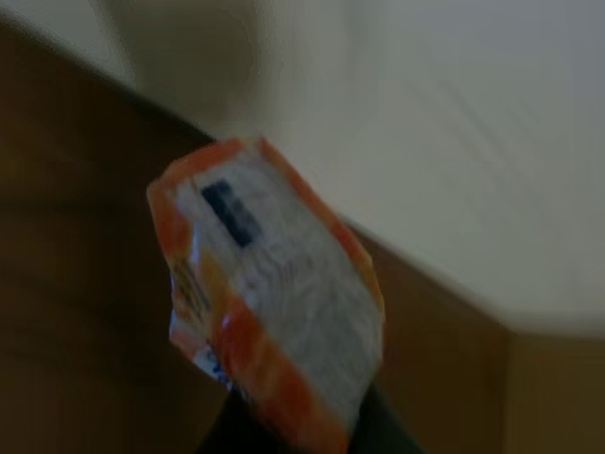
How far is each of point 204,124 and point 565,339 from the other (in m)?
0.633

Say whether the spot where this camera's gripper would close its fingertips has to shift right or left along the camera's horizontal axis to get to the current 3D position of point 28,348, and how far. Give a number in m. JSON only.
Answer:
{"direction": "left", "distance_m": 0.126}

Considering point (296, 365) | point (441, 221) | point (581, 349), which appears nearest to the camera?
point (296, 365)

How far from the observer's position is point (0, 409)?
178mm

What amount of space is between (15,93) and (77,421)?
6.41 inches

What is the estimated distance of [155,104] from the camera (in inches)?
9.47

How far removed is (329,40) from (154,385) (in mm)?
203

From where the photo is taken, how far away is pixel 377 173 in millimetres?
264

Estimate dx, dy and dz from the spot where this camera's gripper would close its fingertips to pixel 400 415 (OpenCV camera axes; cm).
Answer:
(10.2, 15.8, 32.4)

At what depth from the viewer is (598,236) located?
309 mm

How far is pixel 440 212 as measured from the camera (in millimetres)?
306

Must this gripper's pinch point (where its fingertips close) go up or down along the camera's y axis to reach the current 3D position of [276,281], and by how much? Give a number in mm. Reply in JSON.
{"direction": "up", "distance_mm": 26}

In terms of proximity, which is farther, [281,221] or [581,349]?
[581,349]

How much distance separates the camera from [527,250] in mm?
348

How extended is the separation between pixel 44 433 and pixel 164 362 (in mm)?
65

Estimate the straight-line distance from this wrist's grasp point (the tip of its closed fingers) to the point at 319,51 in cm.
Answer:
14.0

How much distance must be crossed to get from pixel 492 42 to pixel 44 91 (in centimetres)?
20.7

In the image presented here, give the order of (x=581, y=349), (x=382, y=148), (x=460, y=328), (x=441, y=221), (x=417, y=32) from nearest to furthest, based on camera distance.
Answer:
(x=417, y=32), (x=382, y=148), (x=441, y=221), (x=460, y=328), (x=581, y=349)

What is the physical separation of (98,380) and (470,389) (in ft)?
1.607

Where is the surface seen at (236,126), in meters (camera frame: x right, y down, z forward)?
(-0.040, -0.060, 0.246)

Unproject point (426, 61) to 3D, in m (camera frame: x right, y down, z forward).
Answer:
(0.053, -0.071, 0.174)

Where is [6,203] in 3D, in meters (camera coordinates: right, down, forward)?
(-0.137, -0.011, 0.185)

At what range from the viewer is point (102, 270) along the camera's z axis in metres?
0.214

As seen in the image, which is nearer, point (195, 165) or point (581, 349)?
point (195, 165)

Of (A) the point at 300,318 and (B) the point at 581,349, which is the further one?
(B) the point at 581,349

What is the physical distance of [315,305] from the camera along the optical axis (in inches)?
2.63

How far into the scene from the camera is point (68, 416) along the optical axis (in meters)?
0.198
